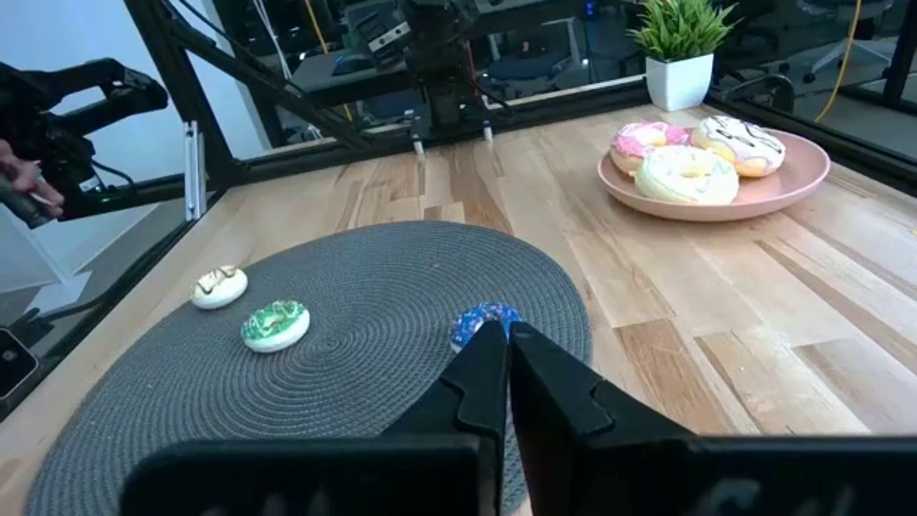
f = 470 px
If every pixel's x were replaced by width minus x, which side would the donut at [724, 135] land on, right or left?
Left
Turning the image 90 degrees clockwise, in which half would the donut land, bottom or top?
Bottom
